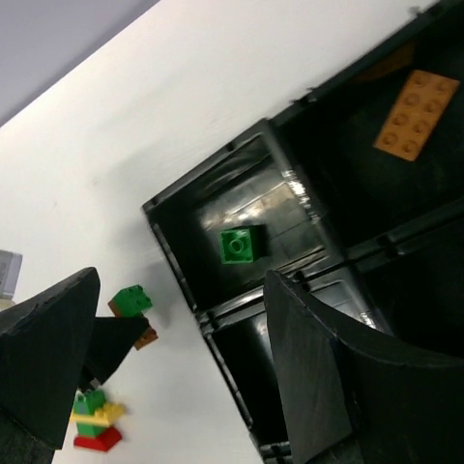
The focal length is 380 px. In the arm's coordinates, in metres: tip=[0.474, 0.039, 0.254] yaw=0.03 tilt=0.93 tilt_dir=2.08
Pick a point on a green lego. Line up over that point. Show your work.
Green lego: at (240, 244)
Where the gripper would land: (323, 232)
Error right in the image ≈ -0.074 m
Error up in the image ≈ -0.014 m
Image right, in the arm's axes = (cos(yaw), sin(yaw)) = (cos(0.03), sin(0.03)) = (1.000, 0.030)
Image up, in the arm's axes = (-sin(yaw), cos(yaw)) = (-0.030, 1.000)
Move = error right × image right + error up × image up = -0.074 × (1.000, 0.030) + (-0.014) × (-0.030, 1.000) = (-0.074, -0.016) m
Goal = tip + move = (0.474, 0.039) + (-0.074, -0.016) = (0.400, 0.023) m
Length of the move = √((-0.074)² + (-0.016)²) = 0.076 m
Lined up to begin with (within 0.02 m)? 0.076 ≥ 0.02, so no
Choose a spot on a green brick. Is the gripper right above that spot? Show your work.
Green brick: at (130, 300)
Where the gripper would land: (323, 232)
Error right in the image ≈ -0.191 m
Error up in the image ≈ -0.079 m
Image right, in the arm's axes = (cos(yaw), sin(yaw)) = (cos(0.03), sin(0.03)) = (1.000, 0.030)
Image up, in the arm's axes = (-sin(yaw), cos(yaw)) = (-0.030, 1.000)
Move = error right × image right + error up × image up = -0.191 × (1.000, 0.030) + (-0.079) × (-0.030, 1.000) = (-0.189, -0.085) m
Goal = tip + move = (0.474, 0.039) + (-0.189, -0.085) = (0.285, -0.046) m
Length of the move = √((-0.189)² + (-0.085)²) = 0.207 m
Lined up (within 0.02 m)? 0.207 ≥ 0.02, so no
